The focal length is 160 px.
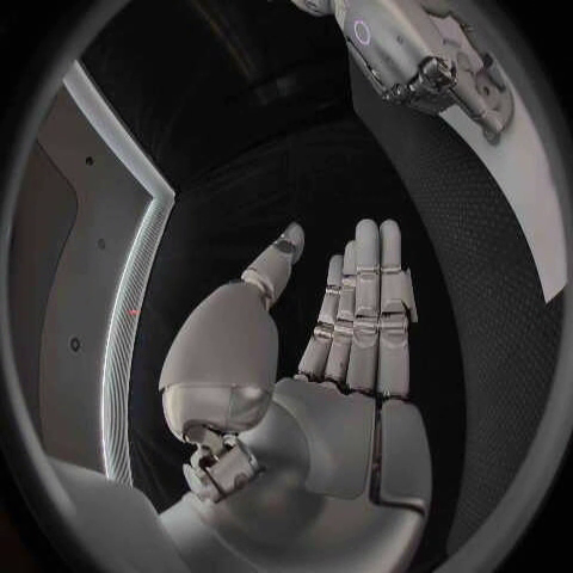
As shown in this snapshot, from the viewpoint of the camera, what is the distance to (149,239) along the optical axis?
99.4 centimetres

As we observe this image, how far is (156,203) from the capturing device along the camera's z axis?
3.561 ft

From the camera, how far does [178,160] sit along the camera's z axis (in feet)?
3.531

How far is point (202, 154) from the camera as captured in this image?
110.3cm

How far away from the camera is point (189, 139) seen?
3.129 feet

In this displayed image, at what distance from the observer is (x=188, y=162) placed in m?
1.122

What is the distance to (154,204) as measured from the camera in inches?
41.68
